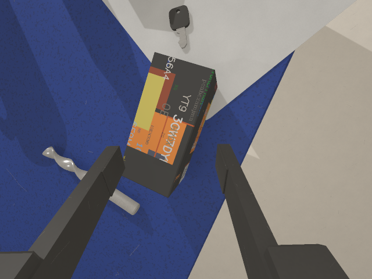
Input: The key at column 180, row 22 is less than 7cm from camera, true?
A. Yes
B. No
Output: B
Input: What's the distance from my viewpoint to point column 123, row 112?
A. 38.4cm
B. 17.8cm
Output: B
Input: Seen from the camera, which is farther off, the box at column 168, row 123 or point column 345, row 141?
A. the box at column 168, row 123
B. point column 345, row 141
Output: B
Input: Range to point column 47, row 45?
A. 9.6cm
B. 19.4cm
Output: B
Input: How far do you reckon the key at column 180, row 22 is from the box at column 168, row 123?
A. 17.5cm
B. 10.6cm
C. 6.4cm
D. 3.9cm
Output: B
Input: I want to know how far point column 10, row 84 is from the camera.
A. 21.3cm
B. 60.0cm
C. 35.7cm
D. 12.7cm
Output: A
